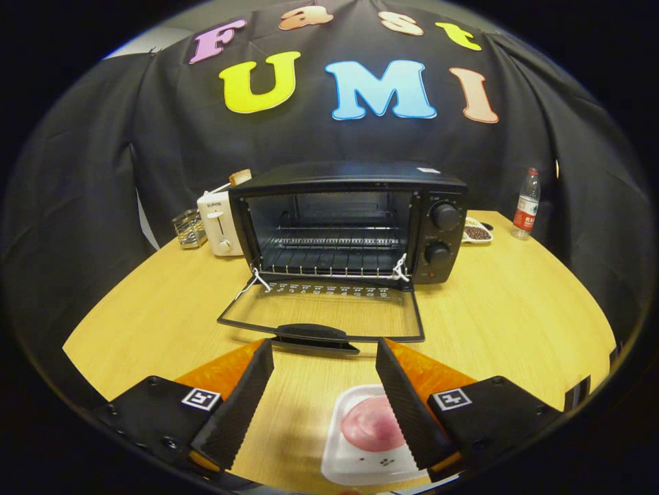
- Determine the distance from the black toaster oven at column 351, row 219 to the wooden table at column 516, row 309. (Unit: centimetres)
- 40.5 centimetres
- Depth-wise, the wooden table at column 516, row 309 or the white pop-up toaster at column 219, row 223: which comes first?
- the wooden table
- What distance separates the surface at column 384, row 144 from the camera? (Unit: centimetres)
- 64.1 centimetres
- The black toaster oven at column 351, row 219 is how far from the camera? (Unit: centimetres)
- 51.4 centimetres
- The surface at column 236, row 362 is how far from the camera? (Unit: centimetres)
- 10.2 centimetres
